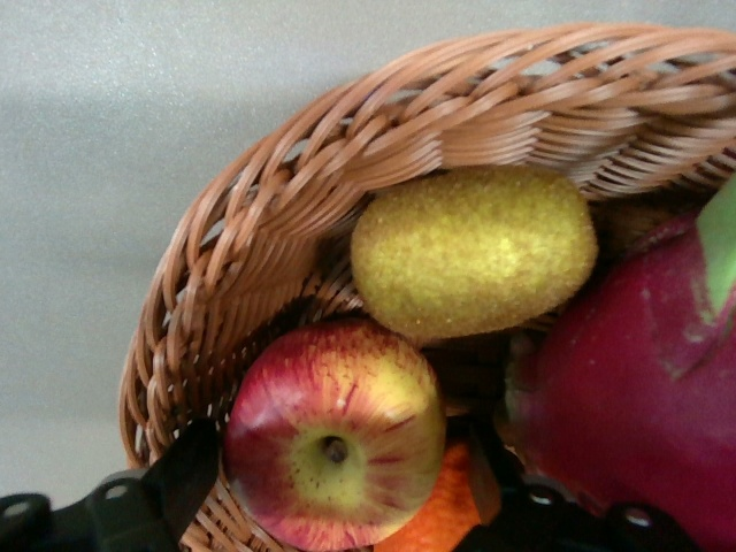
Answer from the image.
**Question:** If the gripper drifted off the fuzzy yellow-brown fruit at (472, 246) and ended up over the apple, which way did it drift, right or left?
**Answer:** Left.

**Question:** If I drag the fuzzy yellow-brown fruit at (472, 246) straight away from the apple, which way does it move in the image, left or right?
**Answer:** Right.

